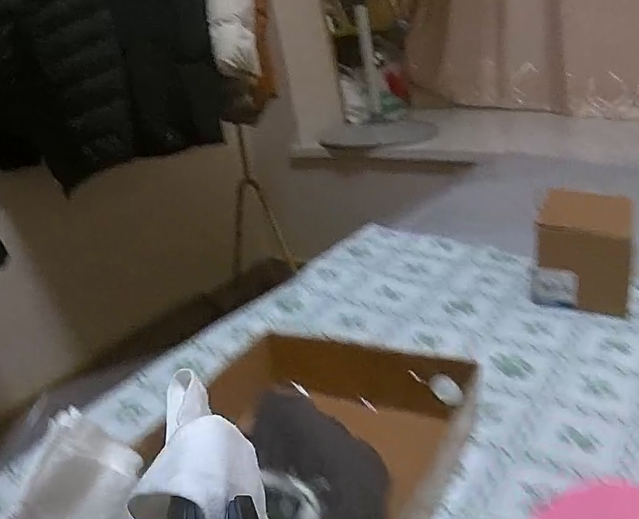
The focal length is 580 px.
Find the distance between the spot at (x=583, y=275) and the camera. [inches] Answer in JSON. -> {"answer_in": 26.3}
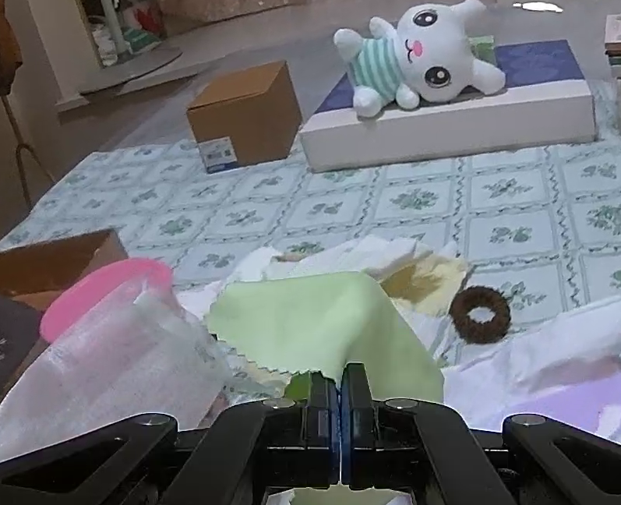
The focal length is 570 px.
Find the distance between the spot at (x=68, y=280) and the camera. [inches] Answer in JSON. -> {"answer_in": 25.5}
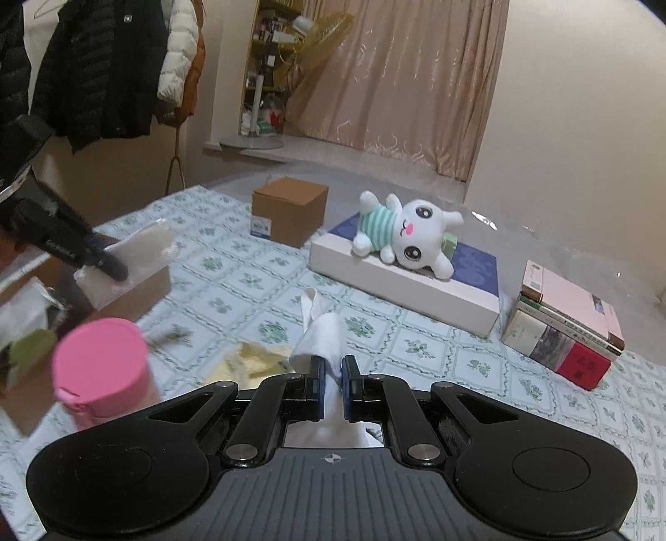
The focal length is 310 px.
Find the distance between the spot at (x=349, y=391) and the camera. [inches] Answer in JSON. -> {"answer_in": 3.9}
